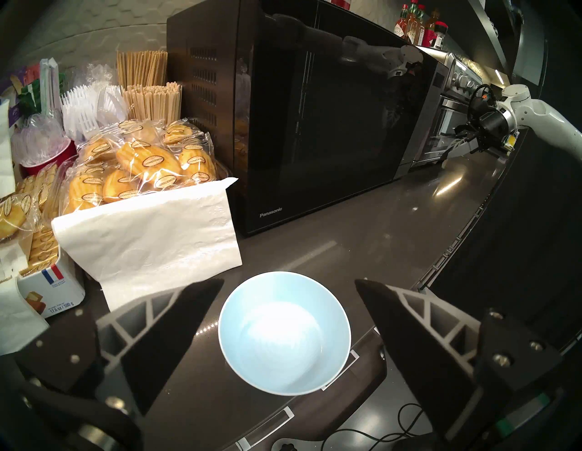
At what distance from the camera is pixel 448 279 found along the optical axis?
3.800 feet

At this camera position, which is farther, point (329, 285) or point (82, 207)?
point (329, 285)

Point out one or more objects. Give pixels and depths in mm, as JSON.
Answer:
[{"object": "bowl", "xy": [284, 334], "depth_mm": 228}]

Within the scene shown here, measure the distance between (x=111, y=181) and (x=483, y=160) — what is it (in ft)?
5.185

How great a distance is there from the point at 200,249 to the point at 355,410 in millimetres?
1014

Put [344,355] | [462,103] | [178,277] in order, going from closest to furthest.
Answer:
[344,355]
[178,277]
[462,103]

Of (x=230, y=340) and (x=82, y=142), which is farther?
(x=82, y=142)

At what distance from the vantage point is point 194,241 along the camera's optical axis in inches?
9.64

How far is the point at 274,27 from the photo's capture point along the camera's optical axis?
0.591 ft

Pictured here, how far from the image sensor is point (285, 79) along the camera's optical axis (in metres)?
0.220

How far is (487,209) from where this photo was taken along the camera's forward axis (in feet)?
3.024

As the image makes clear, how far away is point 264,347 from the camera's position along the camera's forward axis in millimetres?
216

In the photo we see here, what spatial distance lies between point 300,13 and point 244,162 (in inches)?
6.46

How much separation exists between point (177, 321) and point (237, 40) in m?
0.246

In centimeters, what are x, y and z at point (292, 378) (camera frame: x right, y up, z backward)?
(0.3, -14.6, -19.6)

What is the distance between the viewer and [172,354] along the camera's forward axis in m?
0.076

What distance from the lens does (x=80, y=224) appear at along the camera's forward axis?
6.33 inches

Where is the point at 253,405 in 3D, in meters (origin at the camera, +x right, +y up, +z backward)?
(-0.032, -0.162, -0.177)
